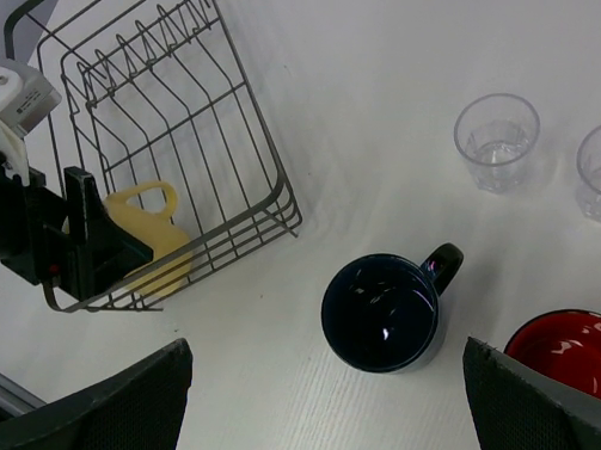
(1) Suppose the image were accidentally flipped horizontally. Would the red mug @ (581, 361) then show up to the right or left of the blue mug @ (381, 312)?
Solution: Left.
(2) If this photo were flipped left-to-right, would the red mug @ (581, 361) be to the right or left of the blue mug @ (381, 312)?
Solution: Left.
